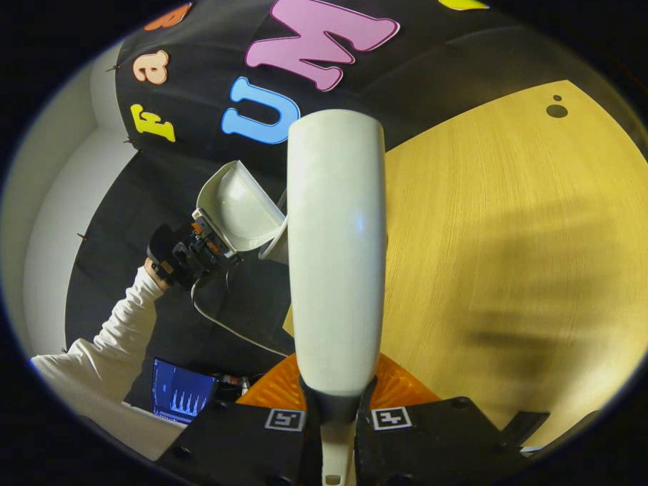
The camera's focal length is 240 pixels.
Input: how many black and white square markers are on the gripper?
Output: There are two square markers on the gripper.
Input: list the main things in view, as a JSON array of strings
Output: ["pale handled object in the gripper", "wooden table", "white dustpan-like scoop", "person's arm in a white sleeve", "black glove-like device", "laptop", "cable", "colourful letters", "black backdrop"]
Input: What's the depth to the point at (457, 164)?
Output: Around 39.8 cm.
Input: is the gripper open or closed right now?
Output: Closed on a pale object
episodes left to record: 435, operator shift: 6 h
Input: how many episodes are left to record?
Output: 435 episodes
